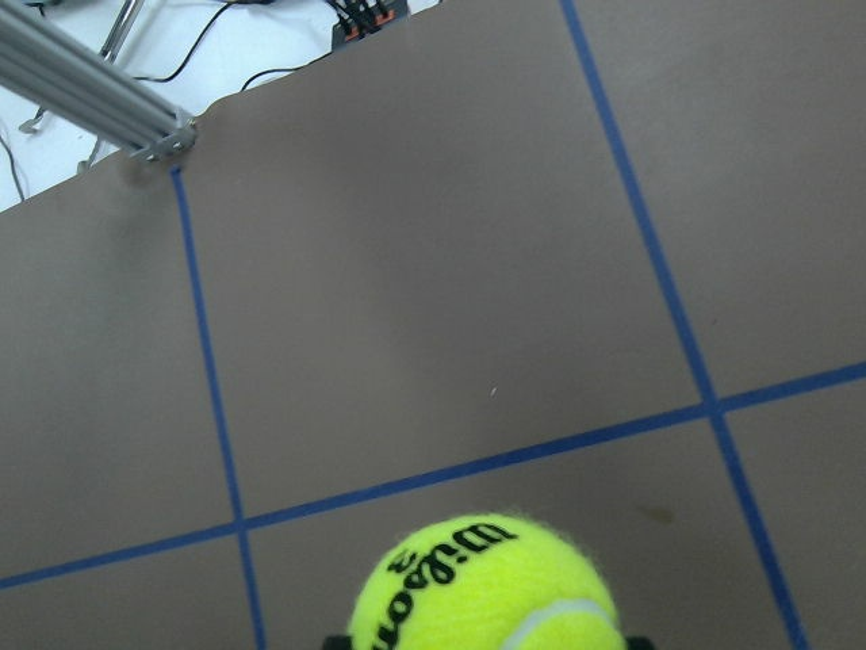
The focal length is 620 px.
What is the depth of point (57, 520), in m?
0.61
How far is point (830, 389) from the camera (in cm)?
40.7
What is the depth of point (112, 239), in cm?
64.2
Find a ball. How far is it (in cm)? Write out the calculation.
Location: (474, 581)
Edges: (367, 581), (602, 581)
Span in the image = 602 − 367 = 235 px
Physical span ≈ 5.5 cm
Distance = focal length × physical span ÷ span in the image = 620 × 5.5 ÷ 235 = 14.5 cm
